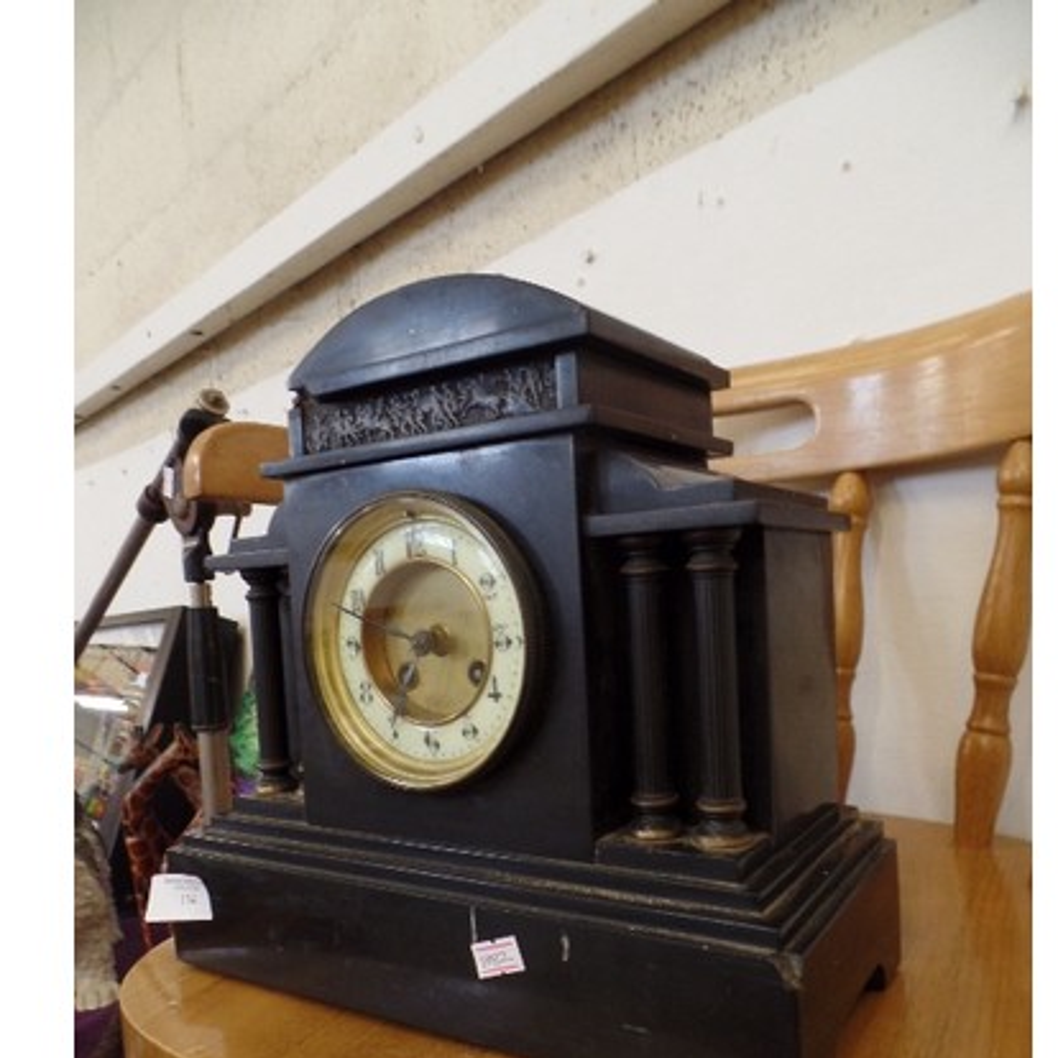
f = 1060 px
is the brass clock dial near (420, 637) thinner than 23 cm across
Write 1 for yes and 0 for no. 1
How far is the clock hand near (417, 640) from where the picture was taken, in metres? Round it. 0.51 m
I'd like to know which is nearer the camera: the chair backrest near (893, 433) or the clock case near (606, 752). the clock case
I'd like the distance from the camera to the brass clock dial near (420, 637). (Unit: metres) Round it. 0.51 m
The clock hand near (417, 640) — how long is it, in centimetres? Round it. 6 cm
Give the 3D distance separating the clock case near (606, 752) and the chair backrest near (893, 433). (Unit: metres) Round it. 0.36 m
